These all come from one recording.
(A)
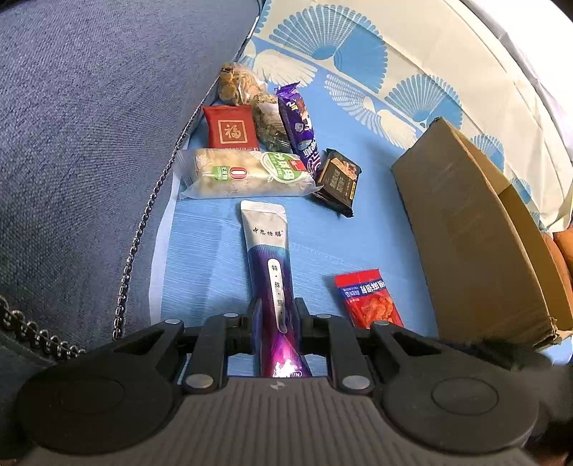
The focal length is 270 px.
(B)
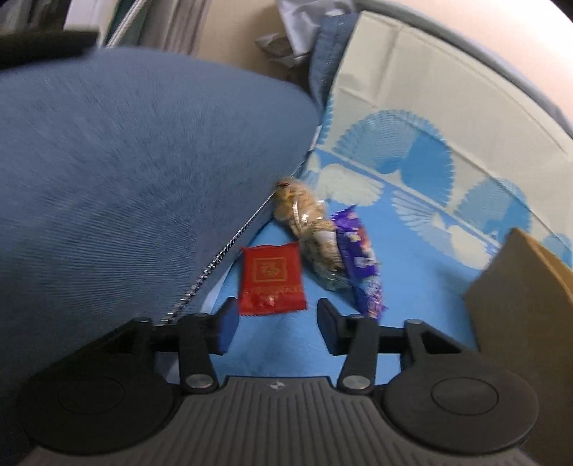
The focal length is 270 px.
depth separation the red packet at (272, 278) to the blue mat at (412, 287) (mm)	78
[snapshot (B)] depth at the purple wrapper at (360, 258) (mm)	216
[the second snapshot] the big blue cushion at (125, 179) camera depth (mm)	76
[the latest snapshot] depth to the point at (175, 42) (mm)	563
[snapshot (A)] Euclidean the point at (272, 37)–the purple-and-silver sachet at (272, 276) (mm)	514
